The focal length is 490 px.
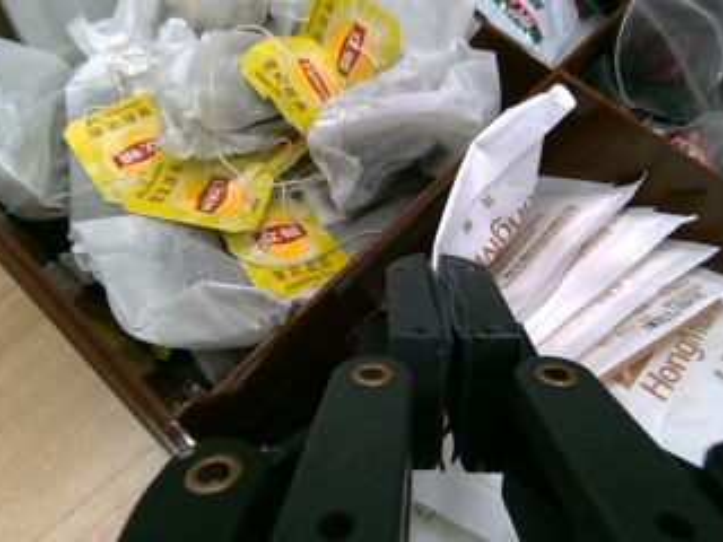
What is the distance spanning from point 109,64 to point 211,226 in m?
0.067

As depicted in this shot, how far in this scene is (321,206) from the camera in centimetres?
13.6

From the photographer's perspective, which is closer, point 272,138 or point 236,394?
point 236,394

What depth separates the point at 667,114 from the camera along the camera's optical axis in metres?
0.148

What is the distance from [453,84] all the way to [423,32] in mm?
23

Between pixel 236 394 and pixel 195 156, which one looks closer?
pixel 236 394

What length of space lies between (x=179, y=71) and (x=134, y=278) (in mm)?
48

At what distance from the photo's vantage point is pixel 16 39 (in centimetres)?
14.4

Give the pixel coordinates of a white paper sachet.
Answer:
(504, 159)

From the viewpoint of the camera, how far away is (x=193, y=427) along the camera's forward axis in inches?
3.52

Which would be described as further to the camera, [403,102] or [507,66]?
[507,66]

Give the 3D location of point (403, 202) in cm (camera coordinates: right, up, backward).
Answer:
(1.2, 2.0, -14.3)

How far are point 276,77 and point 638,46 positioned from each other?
0.347 feet

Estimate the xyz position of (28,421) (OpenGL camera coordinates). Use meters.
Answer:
(-0.092, -0.041, -0.140)

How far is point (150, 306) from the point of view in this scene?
10.4cm

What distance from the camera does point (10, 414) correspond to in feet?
0.461

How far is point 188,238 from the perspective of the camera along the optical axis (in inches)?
4.59

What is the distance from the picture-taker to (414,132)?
0.122 metres
